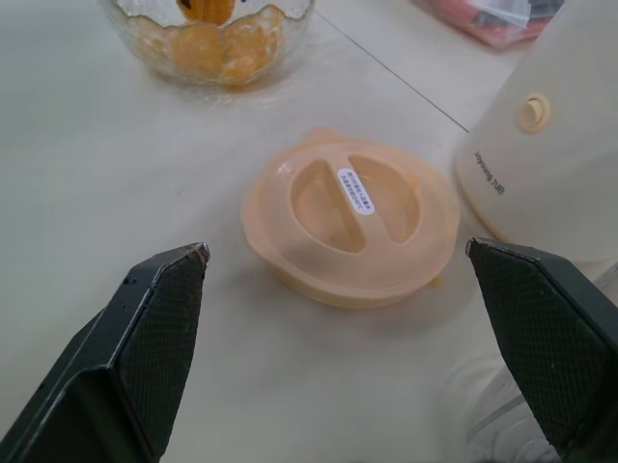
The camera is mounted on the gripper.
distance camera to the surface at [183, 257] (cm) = 9
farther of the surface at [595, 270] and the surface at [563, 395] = surface at [595, 270]
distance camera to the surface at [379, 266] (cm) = 22
